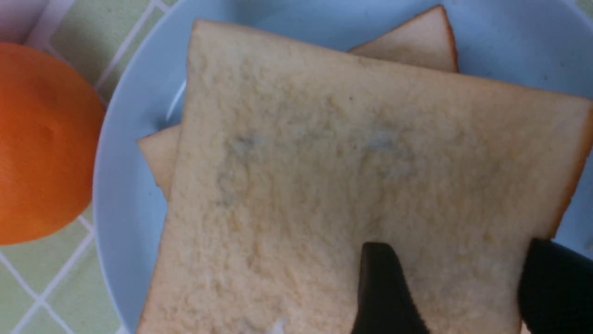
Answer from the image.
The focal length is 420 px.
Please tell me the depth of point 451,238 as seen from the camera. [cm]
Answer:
11cm
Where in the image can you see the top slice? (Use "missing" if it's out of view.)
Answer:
324,162
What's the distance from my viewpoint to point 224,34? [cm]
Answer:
12cm
